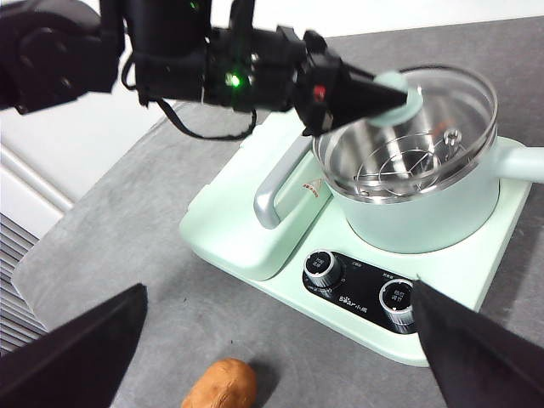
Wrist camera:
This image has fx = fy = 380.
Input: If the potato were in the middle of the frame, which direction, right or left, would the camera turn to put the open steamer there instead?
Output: right
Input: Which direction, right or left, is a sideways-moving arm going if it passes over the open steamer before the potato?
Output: left
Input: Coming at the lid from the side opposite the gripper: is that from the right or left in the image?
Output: right
